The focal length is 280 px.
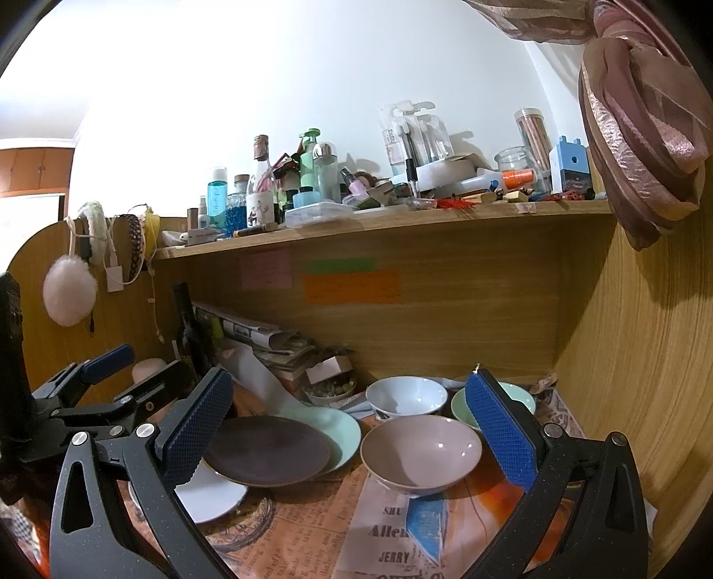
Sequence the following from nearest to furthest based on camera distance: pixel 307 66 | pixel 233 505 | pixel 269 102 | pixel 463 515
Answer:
pixel 463 515 < pixel 233 505 < pixel 307 66 < pixel 269 102

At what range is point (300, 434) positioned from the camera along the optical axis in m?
0.41

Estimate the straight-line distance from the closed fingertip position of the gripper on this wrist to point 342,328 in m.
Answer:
0.45

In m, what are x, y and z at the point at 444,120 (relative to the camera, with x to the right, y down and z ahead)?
(0.186, -0.343, 0.438)

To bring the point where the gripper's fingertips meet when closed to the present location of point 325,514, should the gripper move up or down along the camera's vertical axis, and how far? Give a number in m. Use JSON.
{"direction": "down", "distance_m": 0.228}

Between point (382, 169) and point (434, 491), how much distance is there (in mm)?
536

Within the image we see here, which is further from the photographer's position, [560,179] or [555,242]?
[555,242]

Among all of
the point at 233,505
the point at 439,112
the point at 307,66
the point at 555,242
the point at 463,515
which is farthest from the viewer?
the point at 307,66

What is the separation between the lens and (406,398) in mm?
507

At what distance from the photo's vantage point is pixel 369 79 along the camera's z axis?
462 mm

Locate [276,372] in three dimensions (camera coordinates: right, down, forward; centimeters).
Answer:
(-14.5, 15.3, 51.7)

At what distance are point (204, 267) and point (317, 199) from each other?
17.25 inches

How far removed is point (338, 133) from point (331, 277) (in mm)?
311

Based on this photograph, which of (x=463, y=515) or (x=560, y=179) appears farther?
(x=560, y=179)

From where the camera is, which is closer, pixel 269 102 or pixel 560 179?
pixel 560 179

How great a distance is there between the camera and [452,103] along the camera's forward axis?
42.2 cm

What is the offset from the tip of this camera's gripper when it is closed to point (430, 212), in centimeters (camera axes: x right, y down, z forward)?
(8.5, -12.4, 14.4)

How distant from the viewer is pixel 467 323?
1.596 ft

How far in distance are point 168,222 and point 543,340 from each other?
0.82m

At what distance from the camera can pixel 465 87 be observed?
403mm

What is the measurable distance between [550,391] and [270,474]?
0.52m

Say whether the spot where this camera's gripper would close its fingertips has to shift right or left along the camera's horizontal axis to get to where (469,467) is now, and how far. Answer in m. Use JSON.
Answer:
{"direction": "right", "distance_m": 0.140}

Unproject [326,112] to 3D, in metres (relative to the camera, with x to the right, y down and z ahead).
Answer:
(-0.050, -0.403, 0.509)

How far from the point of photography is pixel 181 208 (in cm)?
70.0

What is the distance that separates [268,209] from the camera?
1.264 feet

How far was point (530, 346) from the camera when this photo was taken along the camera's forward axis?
445mm

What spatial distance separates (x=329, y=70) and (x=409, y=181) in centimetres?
45.9
